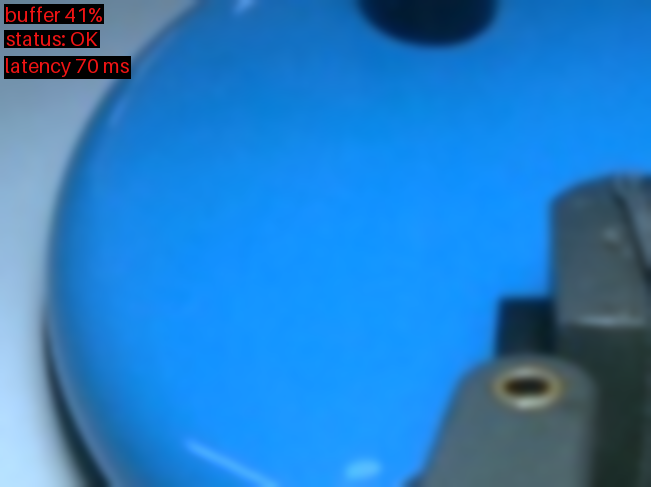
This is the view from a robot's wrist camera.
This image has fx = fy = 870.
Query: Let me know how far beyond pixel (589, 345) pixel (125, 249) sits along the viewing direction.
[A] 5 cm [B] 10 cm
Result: A
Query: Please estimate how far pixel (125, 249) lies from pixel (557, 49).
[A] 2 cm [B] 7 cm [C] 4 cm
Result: B
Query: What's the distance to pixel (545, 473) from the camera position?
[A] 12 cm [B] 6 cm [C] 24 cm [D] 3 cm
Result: B
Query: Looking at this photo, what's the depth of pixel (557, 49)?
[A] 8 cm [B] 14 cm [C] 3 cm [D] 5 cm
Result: B
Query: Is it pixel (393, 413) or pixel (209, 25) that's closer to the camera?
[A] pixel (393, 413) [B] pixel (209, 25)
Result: A
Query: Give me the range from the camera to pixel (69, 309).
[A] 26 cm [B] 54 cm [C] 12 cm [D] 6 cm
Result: C
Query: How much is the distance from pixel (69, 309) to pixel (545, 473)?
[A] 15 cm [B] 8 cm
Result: B
